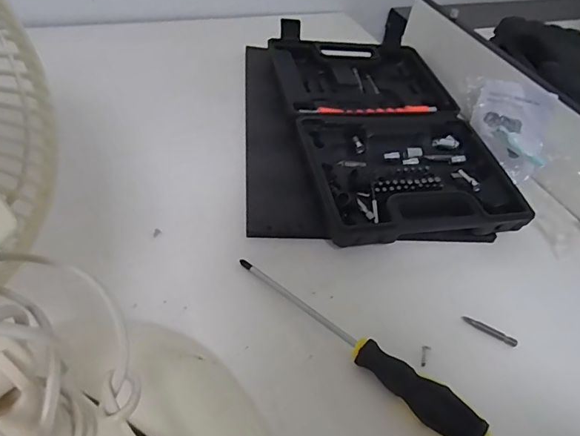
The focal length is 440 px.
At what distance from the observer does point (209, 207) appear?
0.412 metres

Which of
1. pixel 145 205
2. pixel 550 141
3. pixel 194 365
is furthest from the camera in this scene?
pixel 550 141

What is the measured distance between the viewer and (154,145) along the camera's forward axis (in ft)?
1.538

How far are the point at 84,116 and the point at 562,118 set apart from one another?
0.509 metres

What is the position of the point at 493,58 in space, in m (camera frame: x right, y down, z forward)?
(0.248, -0.194, 0.520)

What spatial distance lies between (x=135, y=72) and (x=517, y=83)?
45.3 cm

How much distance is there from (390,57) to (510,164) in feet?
0.766

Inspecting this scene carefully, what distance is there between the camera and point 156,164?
44.8 cm

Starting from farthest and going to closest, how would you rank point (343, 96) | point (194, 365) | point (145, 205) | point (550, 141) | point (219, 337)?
point (343, 96), point (550, 141), point (145, 205), point (219, 337), point (194, 365)

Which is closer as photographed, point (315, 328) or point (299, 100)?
point (315, 328)

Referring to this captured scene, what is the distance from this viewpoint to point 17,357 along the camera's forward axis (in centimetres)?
16.3

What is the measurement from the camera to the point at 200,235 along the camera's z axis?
1.279 feet

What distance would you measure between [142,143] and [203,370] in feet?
0.893

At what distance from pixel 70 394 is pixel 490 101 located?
50.9 cm

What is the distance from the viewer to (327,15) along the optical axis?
28.17 inches

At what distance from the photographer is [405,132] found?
1.547 ft

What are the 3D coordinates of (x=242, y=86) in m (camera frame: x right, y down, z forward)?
(-0.056, -0.159, 0.551)

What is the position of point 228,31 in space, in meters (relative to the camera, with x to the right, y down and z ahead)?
(-0.084, -0.261, 0.643)

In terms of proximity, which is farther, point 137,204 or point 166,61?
point 166,61

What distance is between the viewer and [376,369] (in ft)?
0.999

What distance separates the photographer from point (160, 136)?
48.0 cm

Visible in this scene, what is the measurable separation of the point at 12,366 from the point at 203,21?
1.962 feet
